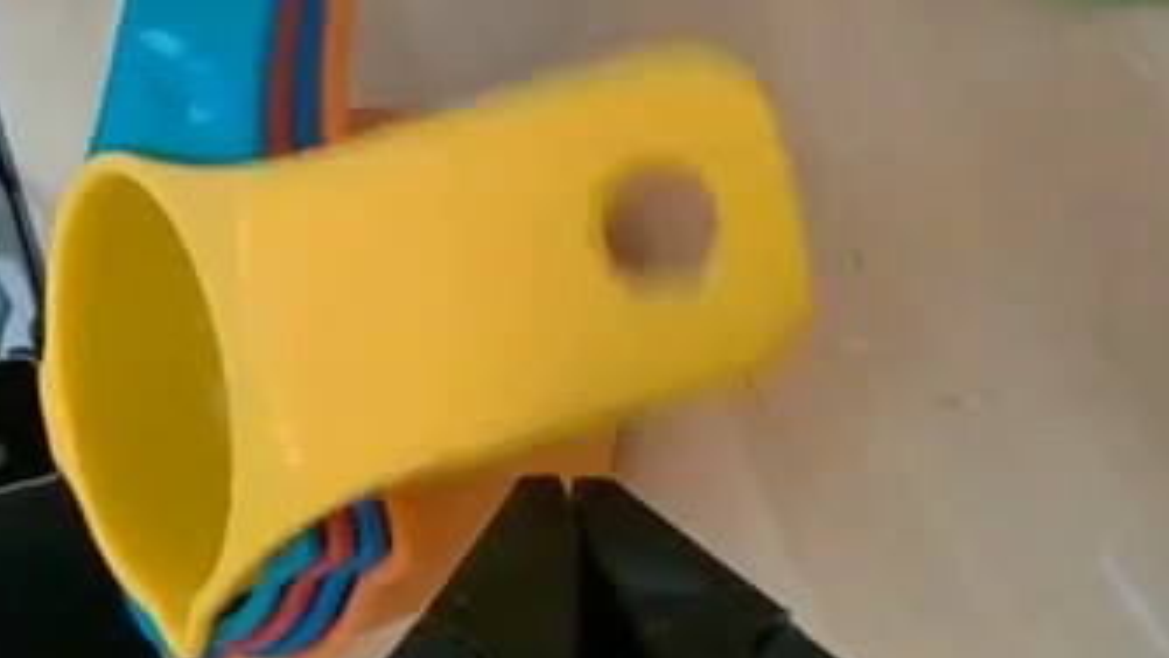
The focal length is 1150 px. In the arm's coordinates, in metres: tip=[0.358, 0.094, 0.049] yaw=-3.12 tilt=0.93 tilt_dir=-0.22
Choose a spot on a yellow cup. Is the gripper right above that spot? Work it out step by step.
Yellow cup: at (411, 355)
Going straight down, the gripper lands at: (906, 430)
Error right in the image ≈ -0.017 m
Error up in the image ≈ 0.013 m
Image right, in the arm's axes = (cos(yaw), sin(yaw)) = (cos(-3.12), sin(-3.12)) = (-1.000, -0.022)
Image up, in the arm's axes = (-sin(yaw), cos(yaw)) = (0.022, -1.000)
Move = error right * image right + error up * image up = -0.017 * (-1.000, -0.022) + 0.013 * (0.022, -1.000) = (0.017, -0.013) m
Target = tip + move = (0.358, 0.094) + (0.017, -0.013) = (0.375, 0.081) m
Distance to move = sqrt(0.017^2 + (-0.013)^2) = 0.021 m
Lined up (within 0.02 m)? 0.021 >= 0.02, so no
